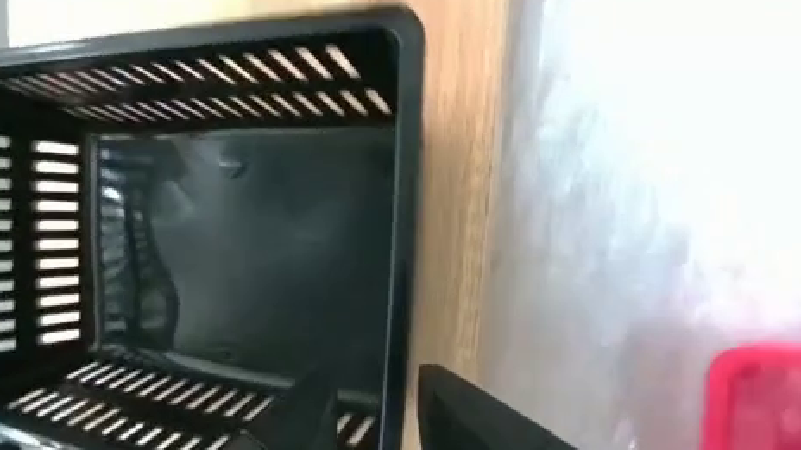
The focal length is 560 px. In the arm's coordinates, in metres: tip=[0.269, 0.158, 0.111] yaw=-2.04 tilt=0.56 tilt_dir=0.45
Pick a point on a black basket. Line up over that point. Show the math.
Black basket: pixel (178, 164)
Spot straight below the gripper: (457, 350)
Error right in the picture: about -0.097 m
Error up in the picture: about 0.062 m
Picture right, in the arm's axes = (cos(yaw), sin(yaw)) = (cos(-2.04), sin(-2.04)) = (-0.452, -0.892)
Picture up, in the arm's axes = (-sin(yaw), cos(yaw)) = (0.892, -0.452)
Move = error right * picture right + error up * picture up = -0.097 * (-0.452, -0.892) + 0.062 * (0.892, -0.452) = (0.099, 0.059) m
Goal = tip + move = (0.269, 0.158) + (0.099, 0.059) = (0.368, 0.217) m
Distance to move = sqrt(0.099^2 + 0.059^2) = 0.115 m
Lined up before the move (within 0.02 m)? 0.115 >= 0.02, so no
